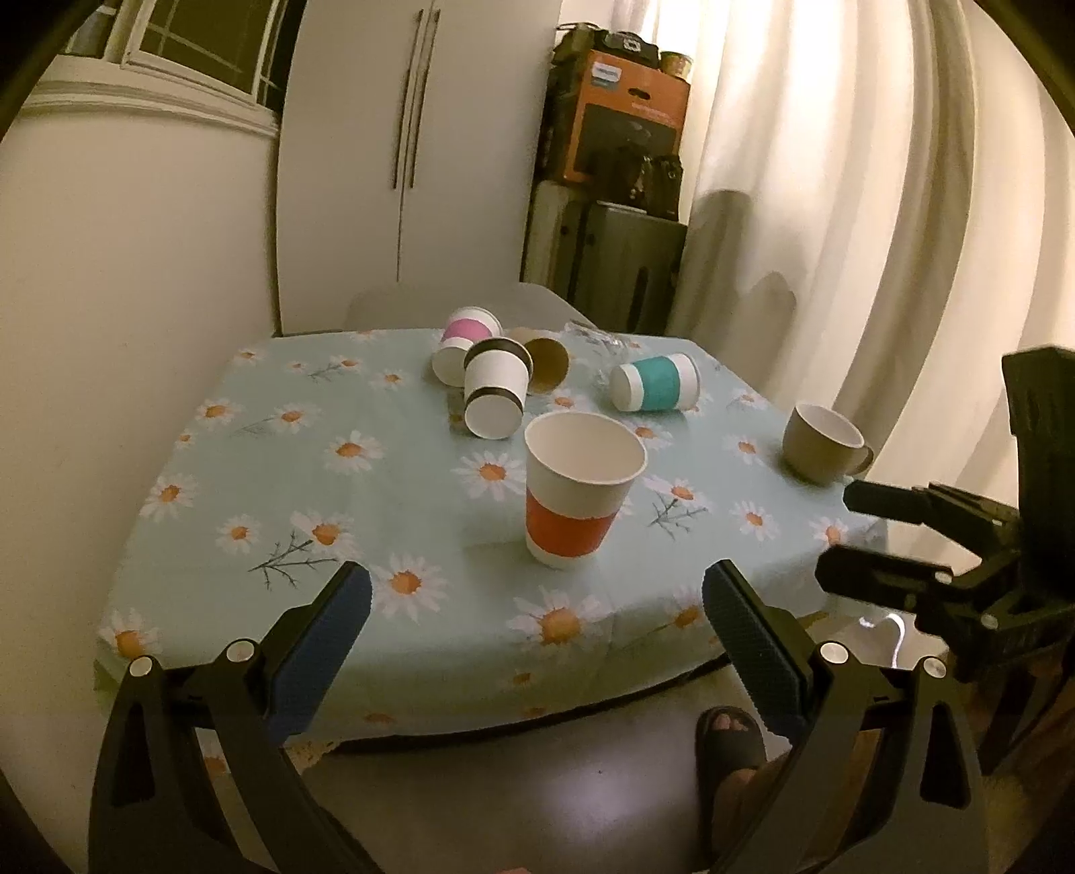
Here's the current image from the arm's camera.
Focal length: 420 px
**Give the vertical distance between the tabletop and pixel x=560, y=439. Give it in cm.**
8.2

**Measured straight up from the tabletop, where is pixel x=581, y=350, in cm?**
4.6

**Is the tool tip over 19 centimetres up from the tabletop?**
No

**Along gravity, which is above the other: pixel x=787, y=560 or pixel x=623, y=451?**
pixel x=623, y=451

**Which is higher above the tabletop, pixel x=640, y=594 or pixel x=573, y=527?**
pixel x=573, y=527

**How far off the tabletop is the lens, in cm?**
22.6

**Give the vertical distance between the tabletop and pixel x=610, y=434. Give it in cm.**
8.5

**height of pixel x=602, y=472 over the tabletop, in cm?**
8.2

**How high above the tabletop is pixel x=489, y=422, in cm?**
2.0

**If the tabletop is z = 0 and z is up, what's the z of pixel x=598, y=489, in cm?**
8.4

